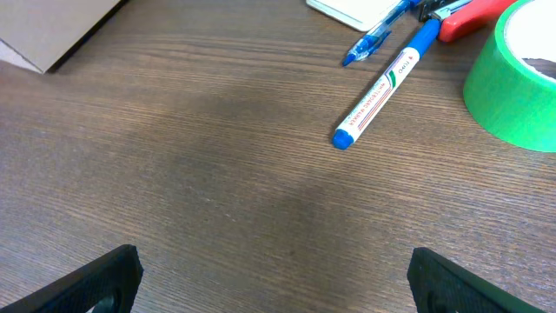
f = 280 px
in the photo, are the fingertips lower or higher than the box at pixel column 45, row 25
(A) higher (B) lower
B
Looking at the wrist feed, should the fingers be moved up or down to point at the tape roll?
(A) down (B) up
B
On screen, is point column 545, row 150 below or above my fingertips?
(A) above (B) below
A
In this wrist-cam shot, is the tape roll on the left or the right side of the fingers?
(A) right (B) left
A
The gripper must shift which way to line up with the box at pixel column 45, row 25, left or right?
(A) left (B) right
A
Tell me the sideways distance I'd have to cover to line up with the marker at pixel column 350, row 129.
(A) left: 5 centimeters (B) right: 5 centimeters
B
